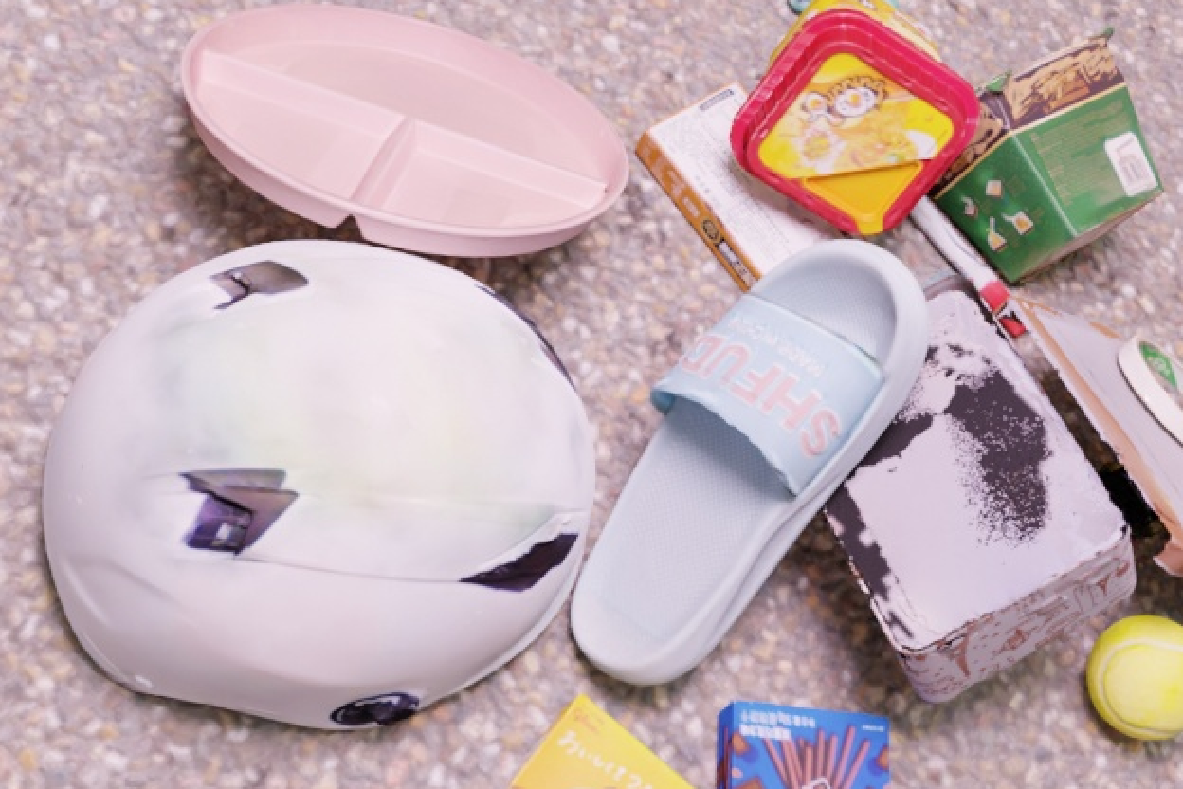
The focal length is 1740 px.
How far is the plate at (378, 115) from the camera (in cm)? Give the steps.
Endpoints: (180, 64), (618, 199)
True span: about 23.5 cm
Apparent span = sqrt((618 - 180)^2 + (199 - 64)^2) = 458 px
Depth = focal length * true span / apparent span = 1740 * 23.5 / 458 = 89.3 cm
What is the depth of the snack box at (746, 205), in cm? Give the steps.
Endpoints: (677, 111), (779, 264)
True span: about 10.6 cm
Apparent span = sqrt((779 - 677)^2 + (264 - 111)^2) = 184 px
Depth = focal length * true span / apparent span = 1740 * 10.6 / 184 = 100.2 cm
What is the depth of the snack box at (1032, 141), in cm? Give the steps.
Endpoints: (933, 201), (1132, 100)
True span: about 13.5 cm
Apparent span = sqrt((1132 - 933)^2 + (201 - 100)^2) = 223 px
Depth = focal length * true span / apparent span = 1740 * 13.5 / 223 = 105.3 cm
